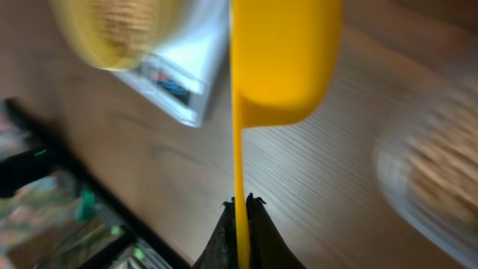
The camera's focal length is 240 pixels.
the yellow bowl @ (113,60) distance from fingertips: 19.1cm.
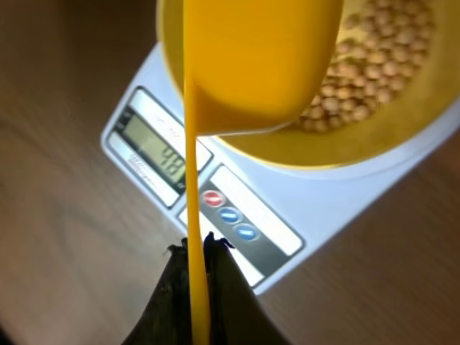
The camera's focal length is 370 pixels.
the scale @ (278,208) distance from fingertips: 12.9cm.
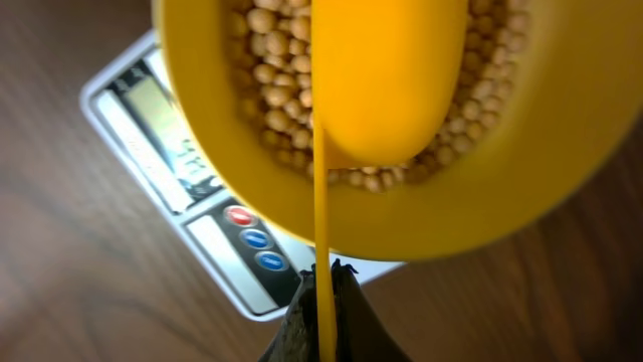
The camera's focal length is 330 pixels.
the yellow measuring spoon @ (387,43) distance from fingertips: 7.7cm.
